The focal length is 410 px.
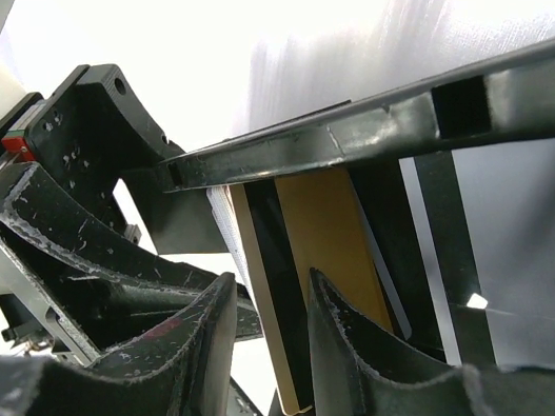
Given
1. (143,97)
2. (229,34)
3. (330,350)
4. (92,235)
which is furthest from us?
(143,97)

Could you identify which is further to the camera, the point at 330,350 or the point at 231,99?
the point at 231,99

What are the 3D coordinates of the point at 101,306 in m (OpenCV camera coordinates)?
(-0.071, 0.040, 0.165)

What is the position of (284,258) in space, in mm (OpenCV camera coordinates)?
(3, 18, 145)

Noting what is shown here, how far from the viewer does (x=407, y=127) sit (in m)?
0.065

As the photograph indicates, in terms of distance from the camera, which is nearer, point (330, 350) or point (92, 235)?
point (330, 350)

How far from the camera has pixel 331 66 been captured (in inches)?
6.49

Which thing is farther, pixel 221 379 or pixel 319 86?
pixel 319 86

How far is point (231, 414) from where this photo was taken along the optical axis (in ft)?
1.401

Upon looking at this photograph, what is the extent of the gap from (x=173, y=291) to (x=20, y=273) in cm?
4.9

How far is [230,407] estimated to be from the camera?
41.8 cm

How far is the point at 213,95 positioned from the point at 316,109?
81mm

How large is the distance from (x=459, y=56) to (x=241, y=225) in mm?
85

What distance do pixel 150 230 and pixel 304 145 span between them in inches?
6.06

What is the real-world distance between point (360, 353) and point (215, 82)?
18.8 cm

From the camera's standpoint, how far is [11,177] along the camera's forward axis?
0.119 m

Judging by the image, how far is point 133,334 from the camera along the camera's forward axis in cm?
16.7

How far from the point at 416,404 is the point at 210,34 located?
21.3 centimetres

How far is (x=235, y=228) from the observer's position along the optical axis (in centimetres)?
13.8

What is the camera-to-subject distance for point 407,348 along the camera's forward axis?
0.081 metres

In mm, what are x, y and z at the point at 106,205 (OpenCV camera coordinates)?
(-78, -1, 189)

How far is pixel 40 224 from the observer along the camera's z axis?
117mm

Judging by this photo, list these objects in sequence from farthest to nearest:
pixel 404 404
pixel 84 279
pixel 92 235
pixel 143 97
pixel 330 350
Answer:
pixel 143 97 > pixel 84 279 > pixel 92 235 > pixel 330 350 > pixel 404 404
